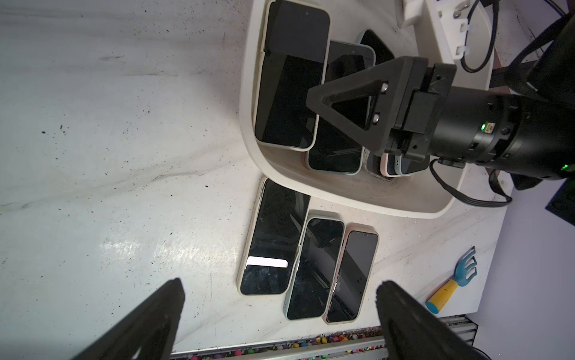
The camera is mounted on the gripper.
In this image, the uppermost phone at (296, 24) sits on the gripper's right.
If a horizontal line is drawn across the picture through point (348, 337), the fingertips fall above it.
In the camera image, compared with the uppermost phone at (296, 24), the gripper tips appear lower.
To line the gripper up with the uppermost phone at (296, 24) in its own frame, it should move 1.5 centimetres to the right and 12.8 centimetres up.
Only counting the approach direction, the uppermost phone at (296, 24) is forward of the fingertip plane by 20.3 centimetres.
